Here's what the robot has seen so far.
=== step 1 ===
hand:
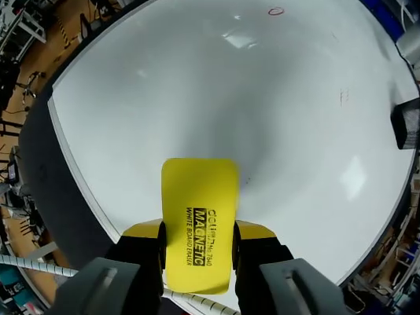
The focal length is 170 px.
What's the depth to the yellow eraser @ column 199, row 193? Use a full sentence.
From where the picture was taken, the yellow eraser @ column 199, row 193 is about 9.3 centimetres away.
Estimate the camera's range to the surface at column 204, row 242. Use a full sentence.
Seen from the camera, the surface at column 204, row 242 lies at a depth of 9.1 centimetres.
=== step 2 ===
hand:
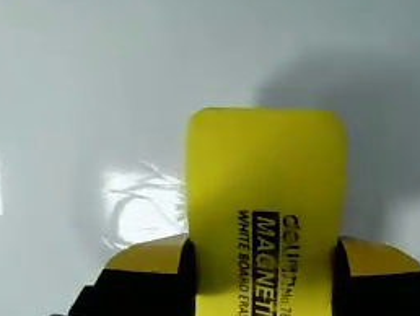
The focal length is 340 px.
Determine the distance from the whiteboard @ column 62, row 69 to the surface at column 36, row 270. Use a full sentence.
The straight-line distance between the whiteboard @ column 62, row 69 and the surface at column 36, row 270 is 13.9 centimetres.
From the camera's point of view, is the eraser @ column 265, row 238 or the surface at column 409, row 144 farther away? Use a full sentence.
Checking the surface at column 409, row 144 against the eraser @ column 265, row 238, the farther from the camera turns out to be the surface at column 409, row 144.
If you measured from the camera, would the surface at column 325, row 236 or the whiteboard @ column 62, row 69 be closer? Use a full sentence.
Comparing the surface at column 325, row 236 with the whiteboard @ column 62, row 69, the nearer to the camera is the surface at column 325, row 236.
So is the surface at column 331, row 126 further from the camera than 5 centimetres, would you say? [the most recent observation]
yes
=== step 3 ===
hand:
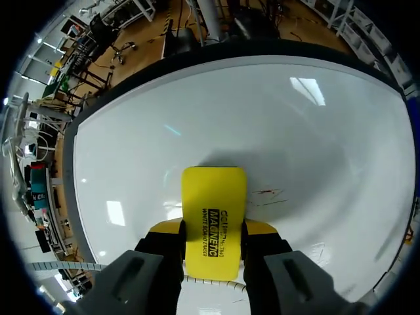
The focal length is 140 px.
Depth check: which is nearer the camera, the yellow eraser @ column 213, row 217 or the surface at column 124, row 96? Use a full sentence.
Looking at the yellow eraser @ column 213, row 217 and the surface at column 124, row 96, what sits nearer the lens is the yellow eraser @ column 213, row 217.
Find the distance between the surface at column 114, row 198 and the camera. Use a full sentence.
In camera coordinates, the surface at column 114, row 198 has a depth of 15.8 centimetres.
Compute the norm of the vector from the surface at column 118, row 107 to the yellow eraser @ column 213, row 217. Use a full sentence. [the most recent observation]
From the surface at column 118, row 107 to the yellow eraser @ column 213, row 217 it is 20.7 centimetres.
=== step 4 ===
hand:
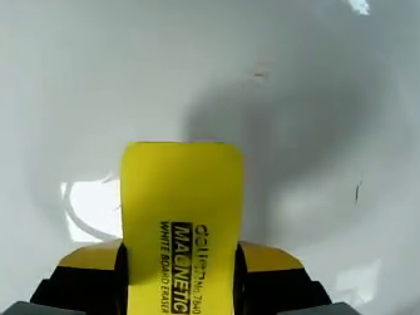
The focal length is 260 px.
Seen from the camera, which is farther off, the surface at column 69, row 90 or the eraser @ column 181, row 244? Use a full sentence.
Comparing the surface at column 69, row 90 with the eraser @ column 181, row 244, the object at greater depth is the surface at column 69, row 90.
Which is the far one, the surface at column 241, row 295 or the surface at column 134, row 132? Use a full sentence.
Measured from the camera, the farther of the surface at column 241, row 295 and the surface at column 134, row 132 is the surface at column 134, row 132.
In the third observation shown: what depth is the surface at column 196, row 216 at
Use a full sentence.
The surface at column 196, row 216 has a depth from the camera of 9.1 centimetres.
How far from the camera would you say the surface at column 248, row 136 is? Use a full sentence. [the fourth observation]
The surface at column 248, row 136 sits 16.8 centimetres from the camera.
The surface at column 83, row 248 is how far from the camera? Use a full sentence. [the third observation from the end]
The range from the camera to the surface at column 83, row 248 is 19.5 centimetres.
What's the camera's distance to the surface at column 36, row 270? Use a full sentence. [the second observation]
The depth of the surface at column 36, row 270 is 21.2 centimetres.
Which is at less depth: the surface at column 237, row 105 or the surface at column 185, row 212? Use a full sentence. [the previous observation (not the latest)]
When the surface at column 237, row 105 and the surface at column 185, row 212 are compared by distance to the camera, the closer is the surface at column 185, row 212.
